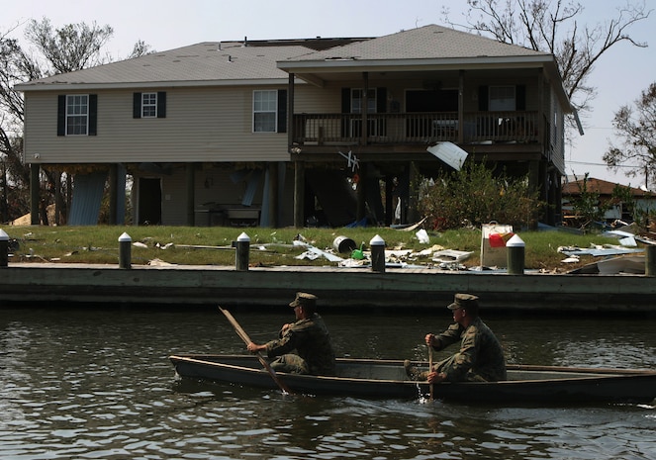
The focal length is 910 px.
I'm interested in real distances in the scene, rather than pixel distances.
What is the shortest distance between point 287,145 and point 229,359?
19.6 metres

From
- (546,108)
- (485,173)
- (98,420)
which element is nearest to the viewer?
(98,420)

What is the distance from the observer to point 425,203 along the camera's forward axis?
26.2 metres

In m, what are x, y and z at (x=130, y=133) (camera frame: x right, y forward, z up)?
(-7.21, 33.12, 3.53)

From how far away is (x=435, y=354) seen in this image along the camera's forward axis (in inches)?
598

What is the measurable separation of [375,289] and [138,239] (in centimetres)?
834

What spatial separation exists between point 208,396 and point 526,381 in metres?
4.12

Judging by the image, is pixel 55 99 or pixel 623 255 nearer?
pixel 623 255

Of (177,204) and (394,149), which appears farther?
(177,204)

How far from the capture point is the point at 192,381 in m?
12.7

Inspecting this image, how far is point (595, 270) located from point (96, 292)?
11.3 m

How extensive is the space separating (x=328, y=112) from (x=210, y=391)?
20828 mm

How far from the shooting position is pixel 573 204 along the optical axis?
28.9m

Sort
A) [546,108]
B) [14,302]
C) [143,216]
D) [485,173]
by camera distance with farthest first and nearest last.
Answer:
1. [143,216]
2. [546,108]
3. [485,173]
4. [14,302]

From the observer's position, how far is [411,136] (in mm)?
29625

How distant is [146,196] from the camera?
36719 mm

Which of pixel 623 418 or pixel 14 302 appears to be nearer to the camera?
pixel 623 418

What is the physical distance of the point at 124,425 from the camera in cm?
1034

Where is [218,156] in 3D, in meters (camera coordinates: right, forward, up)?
(-3.93, 32.53, 2.62)

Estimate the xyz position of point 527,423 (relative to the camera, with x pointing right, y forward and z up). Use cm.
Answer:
(236, 1073, -229)

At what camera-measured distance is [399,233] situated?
25.0 metres

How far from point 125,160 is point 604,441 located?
25854 mm

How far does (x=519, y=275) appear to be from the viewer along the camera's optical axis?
1933 centimetres
